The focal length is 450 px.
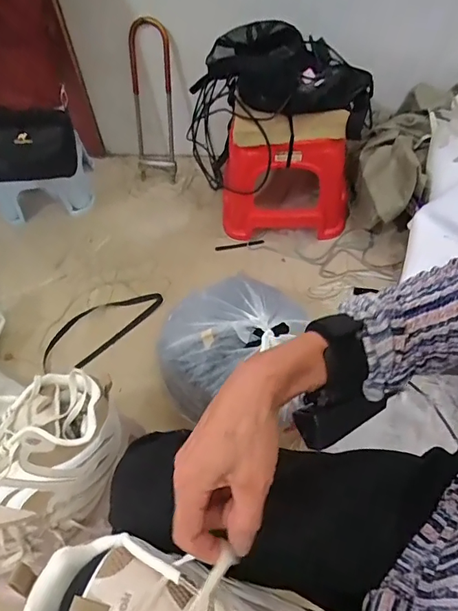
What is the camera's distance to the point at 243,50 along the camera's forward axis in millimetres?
937

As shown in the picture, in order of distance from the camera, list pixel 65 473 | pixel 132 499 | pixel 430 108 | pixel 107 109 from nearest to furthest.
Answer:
pixel 132 499
pixel 65 473
pixel 430 108
pixel 107 109

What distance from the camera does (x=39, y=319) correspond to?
106.8 centimetres

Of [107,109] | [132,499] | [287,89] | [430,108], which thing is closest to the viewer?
[132,499]

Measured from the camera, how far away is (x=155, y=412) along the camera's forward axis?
37.31 inches

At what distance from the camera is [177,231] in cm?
119.5

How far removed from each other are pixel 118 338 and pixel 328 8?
887mm

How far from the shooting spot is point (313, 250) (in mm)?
1123

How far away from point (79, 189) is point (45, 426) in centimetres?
91.3

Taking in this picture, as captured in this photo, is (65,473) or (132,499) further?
(65,473)

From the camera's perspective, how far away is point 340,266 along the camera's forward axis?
1.100 m

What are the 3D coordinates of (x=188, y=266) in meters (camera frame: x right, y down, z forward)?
(-0.099, -0.096, 1.099)

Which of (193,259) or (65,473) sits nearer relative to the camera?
(65,473)

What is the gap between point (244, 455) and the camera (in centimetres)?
27.9

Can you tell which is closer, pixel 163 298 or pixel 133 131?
pixel 163 298

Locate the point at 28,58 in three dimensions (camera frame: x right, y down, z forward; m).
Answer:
(-0.405, -0.498, 0.902)

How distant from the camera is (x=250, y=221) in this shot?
1.122 meters

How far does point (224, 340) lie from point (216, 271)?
35.8 centimetres

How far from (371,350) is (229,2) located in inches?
48.73

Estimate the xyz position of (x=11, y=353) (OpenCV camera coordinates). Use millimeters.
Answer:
(-488, 107, 1001)

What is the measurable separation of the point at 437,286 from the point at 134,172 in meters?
1.164

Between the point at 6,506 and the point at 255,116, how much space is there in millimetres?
828

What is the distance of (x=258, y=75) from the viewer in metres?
0.956
